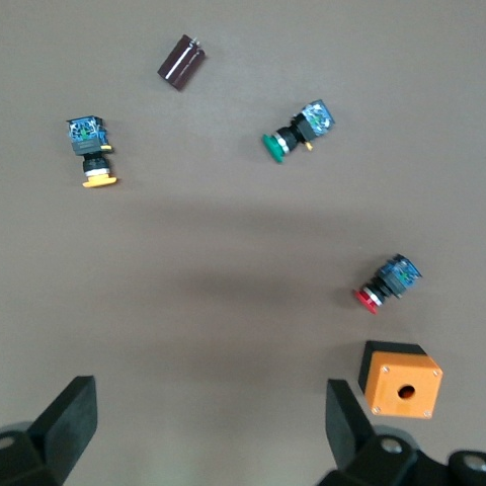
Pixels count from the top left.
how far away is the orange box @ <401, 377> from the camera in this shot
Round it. approx. 48 cm
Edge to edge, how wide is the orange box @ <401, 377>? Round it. approx. 10 cm
